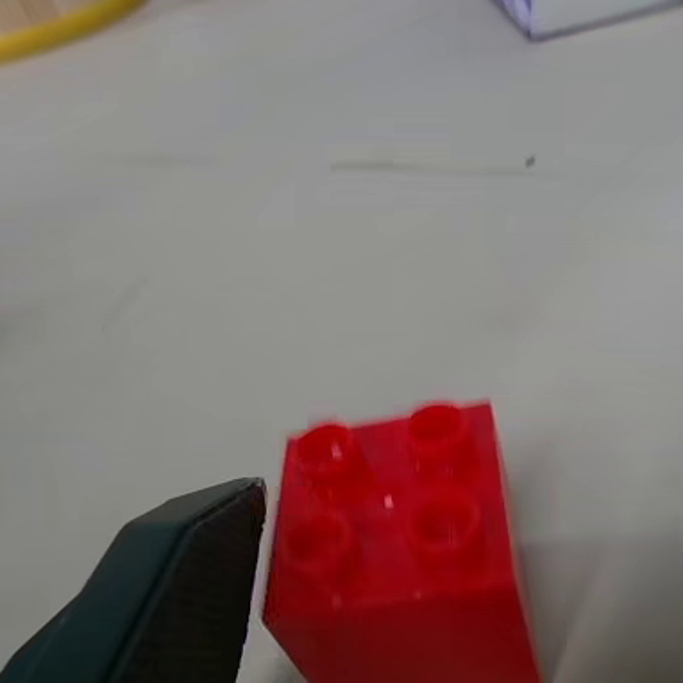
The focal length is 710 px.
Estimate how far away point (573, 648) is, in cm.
10.6
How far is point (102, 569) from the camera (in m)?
0.068
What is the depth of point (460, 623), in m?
0.085
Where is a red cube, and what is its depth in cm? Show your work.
Location: (406, 564)
Opposite edges: (264, 597), (514, 552)
Apparent span = sqrt((514 - 264)^2 + (597 - 552)^2) = 254 px
True span ≈ 3.1 cm
Depth = focal length * true span / apparent span = 710 * 3.1 / 254 = 8.7 cm
